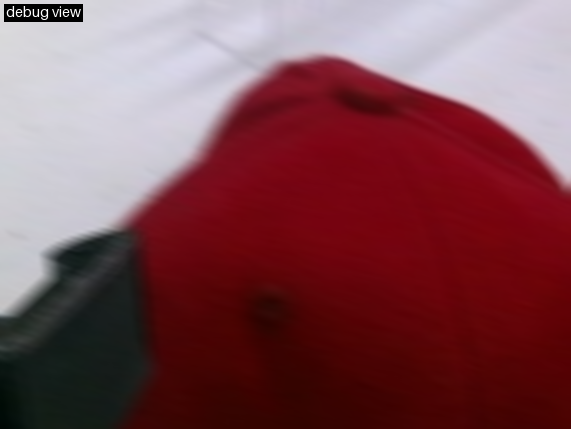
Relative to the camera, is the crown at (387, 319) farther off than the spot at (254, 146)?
No.

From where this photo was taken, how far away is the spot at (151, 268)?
Around 11.7 centimeters.

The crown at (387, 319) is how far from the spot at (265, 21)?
Around 30.9 centimeters.

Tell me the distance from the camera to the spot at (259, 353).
Around 9.5 centimeters.

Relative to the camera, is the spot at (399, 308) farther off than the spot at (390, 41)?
No.

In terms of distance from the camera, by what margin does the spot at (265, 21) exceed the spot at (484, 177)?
Around 24.6 centimeters.

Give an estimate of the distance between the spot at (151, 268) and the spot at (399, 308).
Around 4.9 centimeters.

